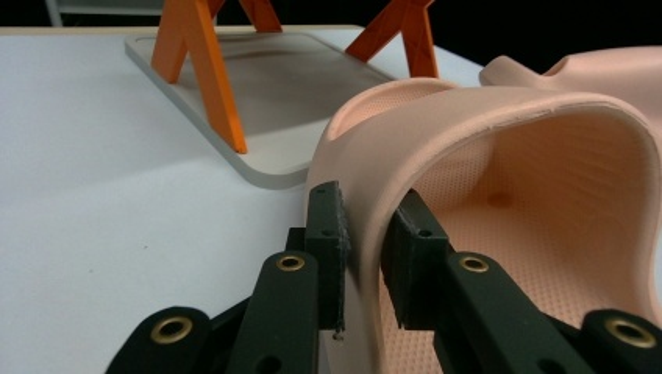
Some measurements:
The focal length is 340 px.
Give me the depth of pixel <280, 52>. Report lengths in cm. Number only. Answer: 37.5
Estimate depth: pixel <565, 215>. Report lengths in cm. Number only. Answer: 16.6
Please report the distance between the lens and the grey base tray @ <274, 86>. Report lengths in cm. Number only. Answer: 30.0
